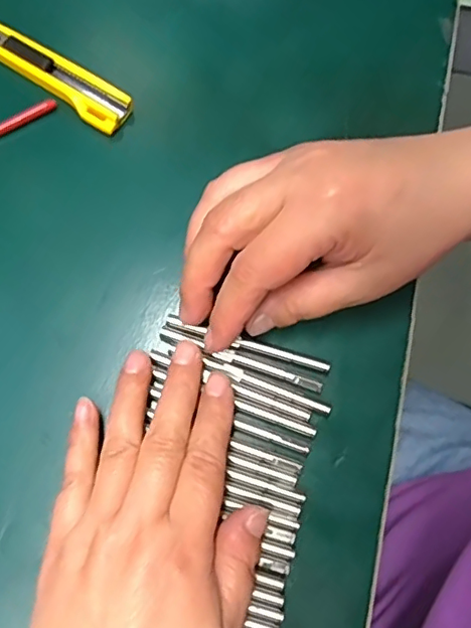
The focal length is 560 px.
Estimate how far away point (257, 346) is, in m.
0.264
